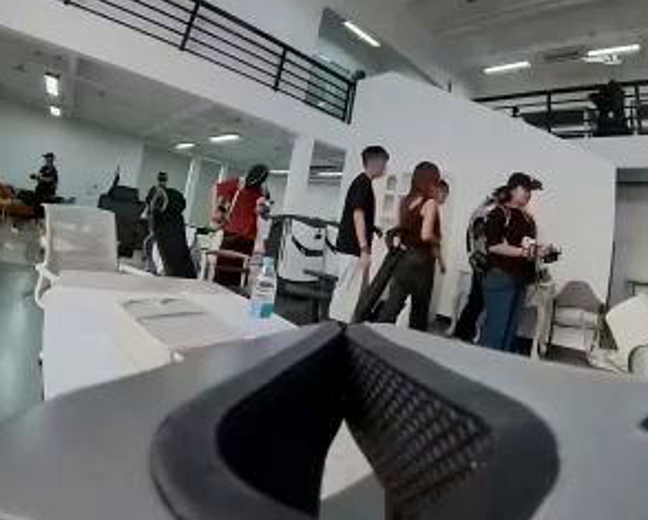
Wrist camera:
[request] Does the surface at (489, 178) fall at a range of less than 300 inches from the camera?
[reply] yes
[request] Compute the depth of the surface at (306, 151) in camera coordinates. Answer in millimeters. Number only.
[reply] 4964
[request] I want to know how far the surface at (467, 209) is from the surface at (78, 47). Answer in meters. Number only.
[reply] 4.831
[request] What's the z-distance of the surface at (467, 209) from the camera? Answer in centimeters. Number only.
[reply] 382.6
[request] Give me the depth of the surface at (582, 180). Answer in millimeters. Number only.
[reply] 2920
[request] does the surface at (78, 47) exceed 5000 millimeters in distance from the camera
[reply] no
